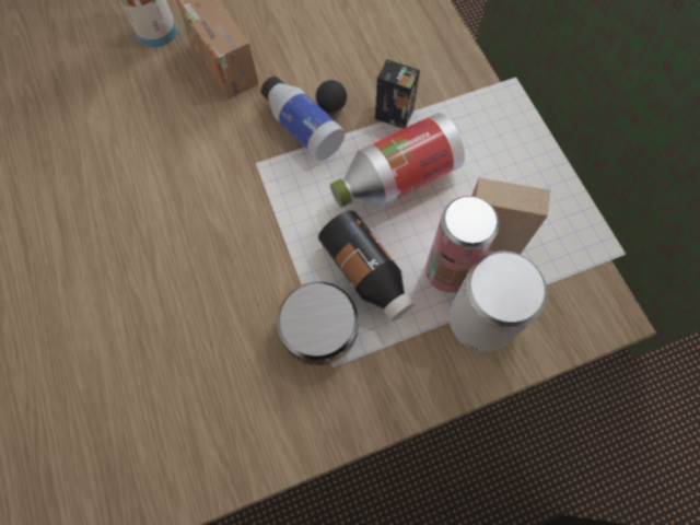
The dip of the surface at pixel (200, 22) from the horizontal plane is 1 deg.
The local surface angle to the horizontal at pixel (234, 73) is 90 deg.
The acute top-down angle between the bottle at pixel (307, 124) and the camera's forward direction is 40 deg.
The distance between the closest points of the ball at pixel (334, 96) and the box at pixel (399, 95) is 3.9 centimetres.
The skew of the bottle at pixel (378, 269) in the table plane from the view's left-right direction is 55 deg.
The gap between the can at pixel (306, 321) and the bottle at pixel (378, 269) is 1.0 centimetres.
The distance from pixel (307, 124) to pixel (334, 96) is 5.7 centimetres.
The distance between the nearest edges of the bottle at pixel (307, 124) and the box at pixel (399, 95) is 5.3 centimetres.
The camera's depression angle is 68 deg.
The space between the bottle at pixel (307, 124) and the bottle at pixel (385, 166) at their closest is 3.7 centimetres.
